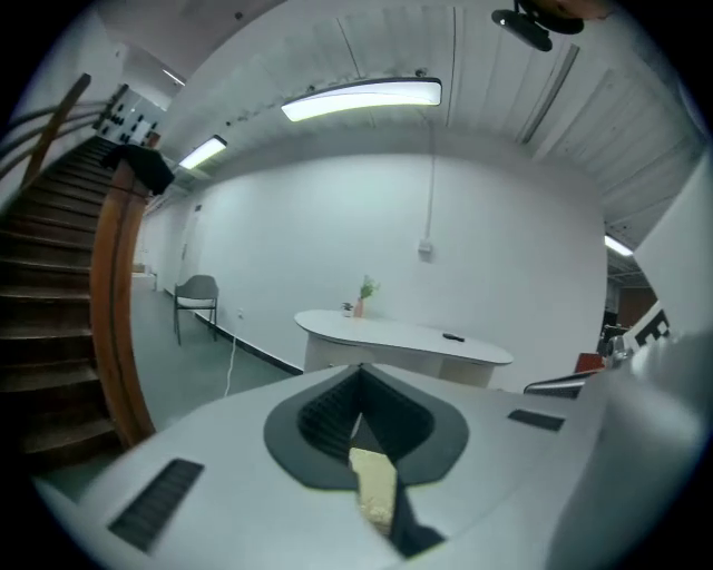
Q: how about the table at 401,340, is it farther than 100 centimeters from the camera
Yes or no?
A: No.
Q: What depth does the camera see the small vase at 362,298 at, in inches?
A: 43.0 inches.
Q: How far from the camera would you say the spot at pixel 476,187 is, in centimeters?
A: 105.5 centimeters.
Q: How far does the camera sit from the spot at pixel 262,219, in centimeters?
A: 158.7 centimeters.
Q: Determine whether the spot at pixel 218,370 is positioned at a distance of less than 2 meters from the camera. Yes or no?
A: Yes.
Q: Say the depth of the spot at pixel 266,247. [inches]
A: 60.8 inches.
